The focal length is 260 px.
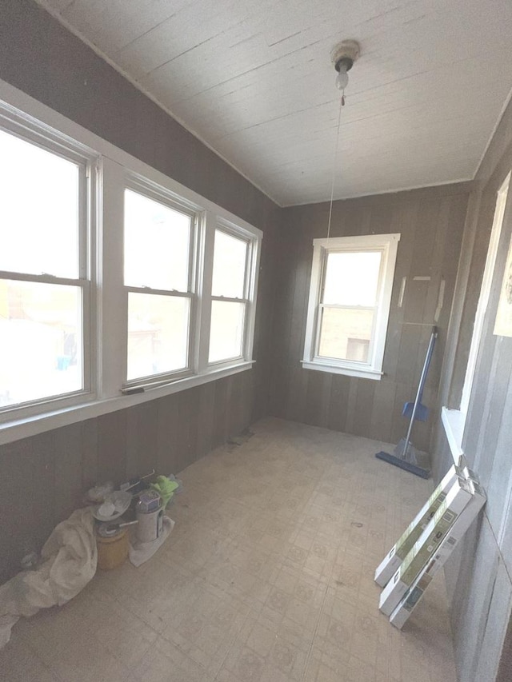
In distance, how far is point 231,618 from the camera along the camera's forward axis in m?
1.17

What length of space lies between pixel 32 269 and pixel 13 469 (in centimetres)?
93

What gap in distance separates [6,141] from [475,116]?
2.49 meters

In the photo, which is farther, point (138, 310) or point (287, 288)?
point (287, 288)

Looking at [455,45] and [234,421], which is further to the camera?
[234,421]

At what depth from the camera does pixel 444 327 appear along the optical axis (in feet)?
8.40

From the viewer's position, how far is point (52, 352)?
137 cm

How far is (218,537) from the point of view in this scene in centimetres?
159

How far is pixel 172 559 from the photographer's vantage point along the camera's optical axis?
1442 mm

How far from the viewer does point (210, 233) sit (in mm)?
2123

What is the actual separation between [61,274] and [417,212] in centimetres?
301

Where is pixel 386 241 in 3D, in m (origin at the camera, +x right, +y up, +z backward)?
(1.35, 1.03, -2.75)

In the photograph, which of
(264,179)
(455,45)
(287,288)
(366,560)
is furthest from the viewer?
(287,288)

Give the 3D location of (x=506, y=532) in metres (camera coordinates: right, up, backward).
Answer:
(0.79, -0.61, -0.84)

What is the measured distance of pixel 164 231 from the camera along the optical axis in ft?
6.12

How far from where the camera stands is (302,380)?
327cm

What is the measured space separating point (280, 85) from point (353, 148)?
2.70 feet

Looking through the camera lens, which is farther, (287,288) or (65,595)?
(287,288)

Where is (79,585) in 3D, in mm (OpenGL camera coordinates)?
(-810, -1124, -1214)

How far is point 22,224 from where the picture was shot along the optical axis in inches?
47.5

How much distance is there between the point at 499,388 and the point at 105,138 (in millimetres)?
2173

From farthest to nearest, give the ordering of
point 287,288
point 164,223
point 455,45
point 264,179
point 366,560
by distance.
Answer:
point 287,288 → point 264,179 → point 164,223 → point 366,560 → point 455,45

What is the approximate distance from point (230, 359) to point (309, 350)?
3.34ft
